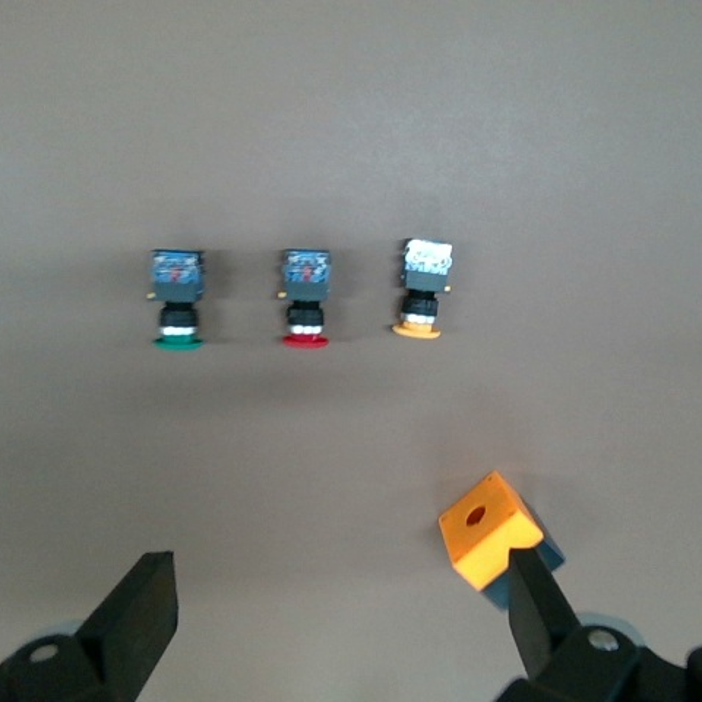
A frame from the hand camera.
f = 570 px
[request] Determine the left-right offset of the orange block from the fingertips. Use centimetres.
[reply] right: 10cm
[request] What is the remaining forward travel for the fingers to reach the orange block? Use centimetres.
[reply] about 29cm
